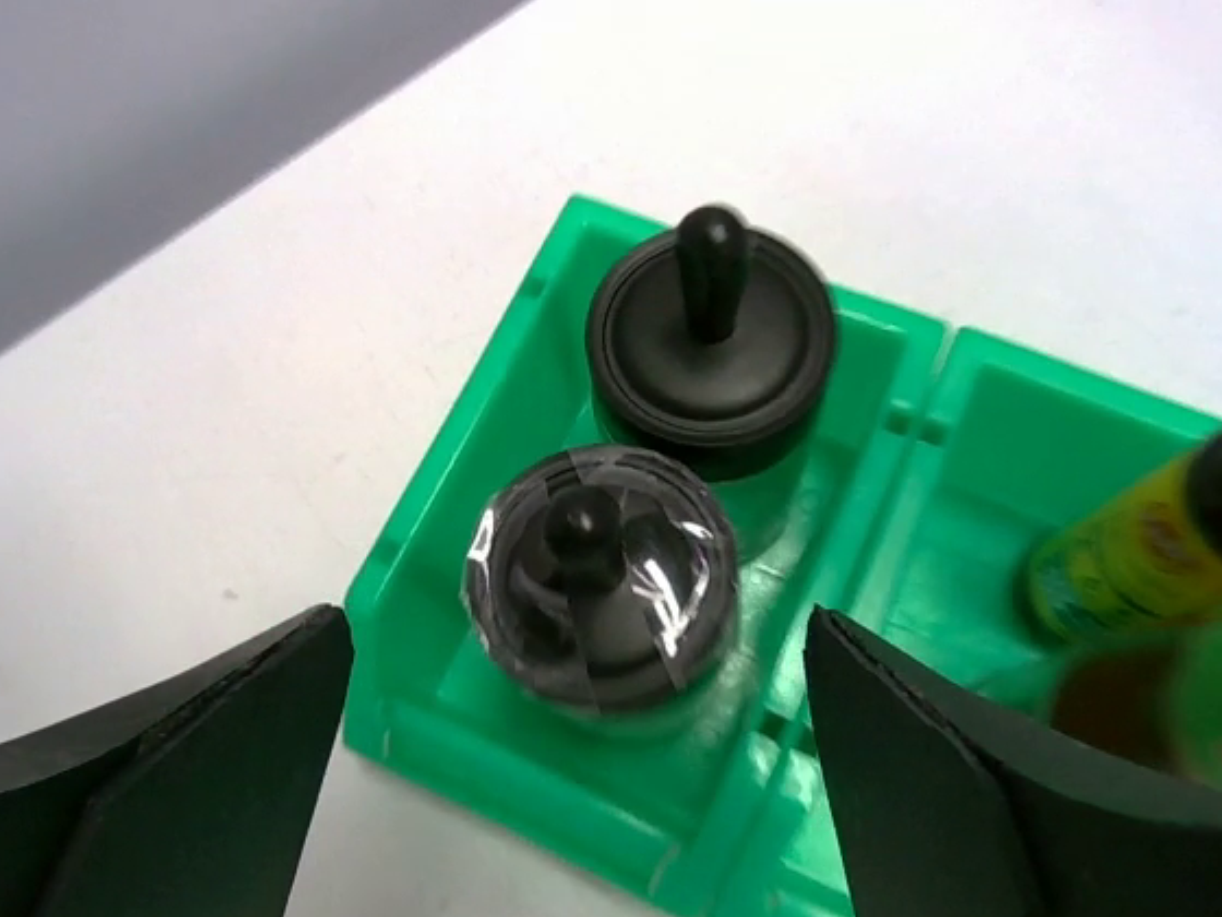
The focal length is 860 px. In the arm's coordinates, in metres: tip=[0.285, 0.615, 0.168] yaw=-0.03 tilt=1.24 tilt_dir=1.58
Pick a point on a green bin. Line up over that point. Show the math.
Green bin: at (415, 588)
Spot straight below the gripper: (596, 668)
Error right in the picture: about -0.058 m
Error up in the picture: about 0.033 m
Picture right, in the arm's axes = (cos(yaw), sin(yaw)) = (cos(-0.03), sin(-0.03)) = (1.000, -0.030)
Picture up, in the arm's axes = (-sin(yaw), cos(yaw)) = (0.030, 1.000)
Move = error right * picture right + error up * picture up = -0.058 * (1.000, -0.030) + 0.033 * (0.030, 1.000) = (-0.057, 0.035) m
Target = tip + move = (0.285, 0.615) + (-0.057, 0.035) = (0.228, 0.650) m
Distance to move = sqrt((-0.057)^2 + 0.035^2) = 0.067 m
Lined up already (within 0.02 m)? 0.067 >= 0.02, so no
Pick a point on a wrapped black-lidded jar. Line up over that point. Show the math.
Wrapped black-lidded jar: at (598, 579)
Spot straight below the gripper: (596, 668)
Error right in the picture: about 0.003 m
Error up in the picture: about 0.014 m
Picture right, in the arm's axes = (cos(yaw), sin(yaw)) = (cos(-0.03), sin(-0.03)) = (1.000, -0.030)
Picture up, in the arm's axes = (-sin(yaw), cos(yaw)) = (0.030, 1.000)
Move = error right * picture right + error up * picture up = 0.003 * (1.000, -0.030) + 0.014 * (0.030, 1.000) = (0.003, 0.014) m
Target = tip + move = (0.285, 0.615) + (0.003, 0.014) = (0.288, 0.629) m
Distance to move = sqrt(0.003^2 + 0.014^2) = 0.014 m
Lined up already (within 0.02 m)? 0.014 < 0.02, so yes
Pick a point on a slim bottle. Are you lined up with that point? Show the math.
Slim bottle: at (1133, 546)
Spot straight below the gripper: (596, 668)
Error right in the picture: about 0.133 m
Error up in the picture: about 0.036 m
Picture right, in the arm's axes = (cos(yaw), sin(yaw)) = (cos(-0.03), sin(-0.03)) = (1.000, -0.030)
Picture up, in the arm's axes = (-sin(yaw), cos(yaw)) = (0.030, 1.000)
Move = error right * picture right + error up * picture up = 0.133 * (1.000, -0.030) + 0.036 * (0.030, 1.000) = (0.134, 0.032) m
Target = tip + move = (0.285, 0.615) + (0.134, 0.032) = (0.419, 0.647) m
Distance to move = sqrt(0.134^2 + 0.032^2) = 0.138 m
Lined up (within 0.02 m)? 0.138 >= 0.02, so no
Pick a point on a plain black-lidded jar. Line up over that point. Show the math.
Plain black-lidded jar: at (708, 337)
Spot straight below the gripper: (596, 668)
Error right in the picture: about 0.026 m
Error up in the picture: about 0.074 m
Picture right, in the arm's axes = (cos(yaw), sin(yaw)) = (cos(-0.03), sin(-0.03)) = (1.000, -0.030)
Picture up, in the arm's axes = (-sin(yaw), cos(yaw)) = (0.030, 1.000)
Move = error right * picture right + error up * picture up = 0.026 * (1.000, -0.030) + 0.074 * (0.030, 1.000) = (0.028, 0.073) m
Target = tip + move = (0.285, 0.615) + (0.028, 0.073) = (0.313, 0.688) m
Distance to move = sqrt(0.028^2 + 0.073^2) = 0.078 m
Lined up already (within 0.02 m)? 0.078 >= 0.02, so no
